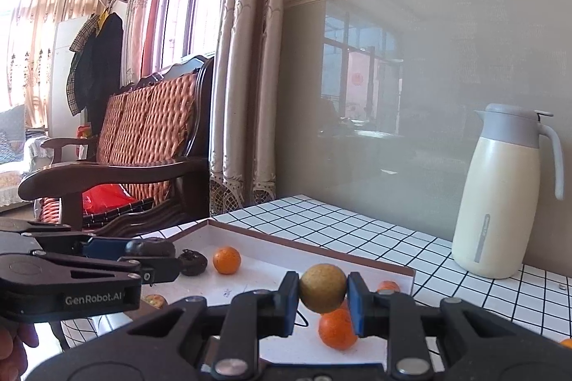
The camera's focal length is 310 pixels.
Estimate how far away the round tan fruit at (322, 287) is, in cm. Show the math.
Real size ≈ 2.3 cm
Opposite edges: (322, 263), (322, 313)
Apparent size = 313 - 263 = 50 px
Distance = focal length × real size / apparent size = 310 × 2.3 / 50 = 14.3 cm
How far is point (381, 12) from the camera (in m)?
0.599
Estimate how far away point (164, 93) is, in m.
1.034
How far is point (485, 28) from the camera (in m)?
0.468
